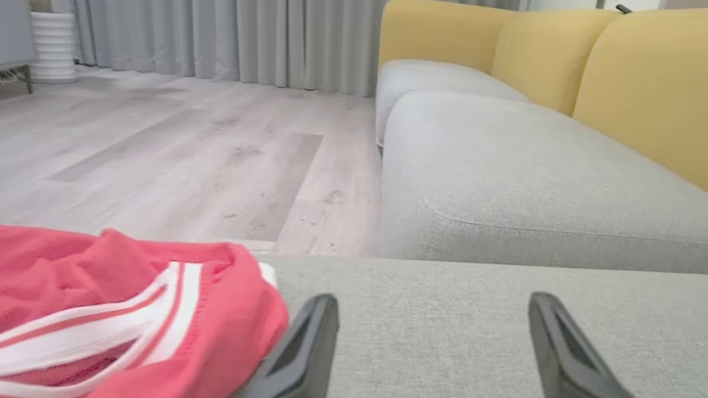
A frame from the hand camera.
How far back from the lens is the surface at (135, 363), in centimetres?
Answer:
21.0
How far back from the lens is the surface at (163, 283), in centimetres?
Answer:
27.7
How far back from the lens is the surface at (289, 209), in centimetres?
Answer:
146.3
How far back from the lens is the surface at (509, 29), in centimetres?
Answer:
243.3
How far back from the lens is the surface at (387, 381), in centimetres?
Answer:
23.2
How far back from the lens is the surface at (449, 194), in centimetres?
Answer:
65.1
